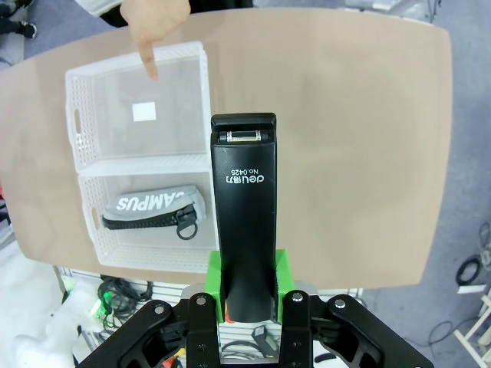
Is the black stapler more than 1cm in width? (yes/no)
yes
From where this photo was taken, how far away is the black stapler? I need it in centimeters.
11.1
